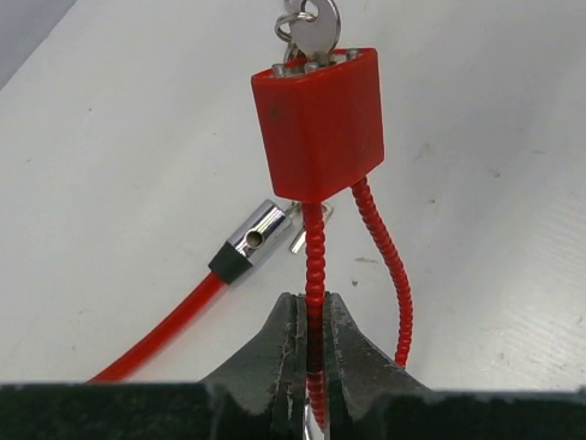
* **the point at <320, 320> distance to camera:** 12 cm
* **nearer the camera, the point at <450, 229> or the point at <120, 286>:** the point at <450, 229>
* **the point at <554, 259> depth (from camera):** 26 cm
* **shallower of the point at <455, 81> and the point at <35, 174>:** the point at <455, 81>
